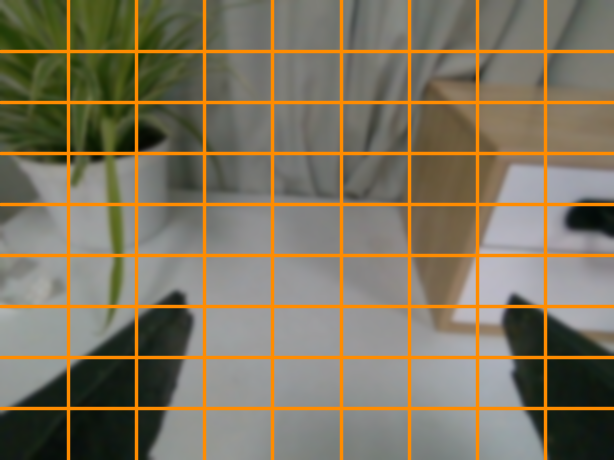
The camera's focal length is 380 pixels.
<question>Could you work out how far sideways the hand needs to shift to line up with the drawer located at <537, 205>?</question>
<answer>0.195 metres to the right</answer>
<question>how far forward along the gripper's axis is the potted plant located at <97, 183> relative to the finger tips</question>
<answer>Approx. 0.337 metres</answer>
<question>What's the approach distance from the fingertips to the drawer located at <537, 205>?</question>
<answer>Approx. 0.225 metres</answer>
